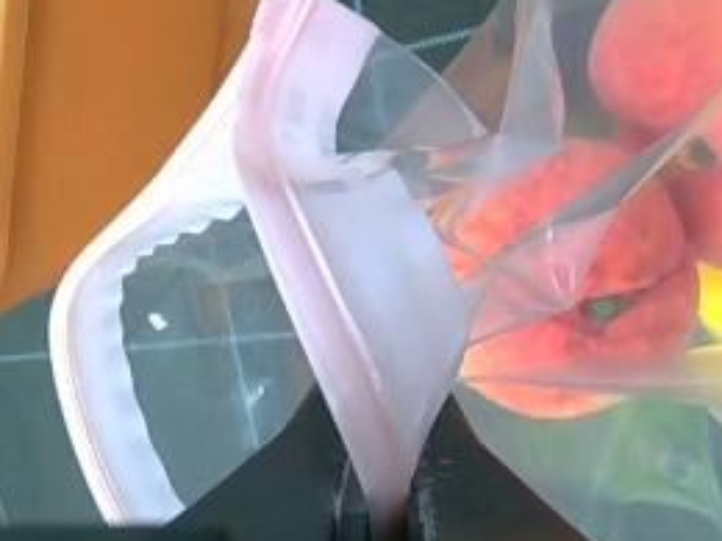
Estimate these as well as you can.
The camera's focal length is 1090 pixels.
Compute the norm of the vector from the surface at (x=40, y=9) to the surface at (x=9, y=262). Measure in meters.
Roughly 0.077 m.
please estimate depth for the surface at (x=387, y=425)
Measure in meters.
Its depth is about 0.107 m.
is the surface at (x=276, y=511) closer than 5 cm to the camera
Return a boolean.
false
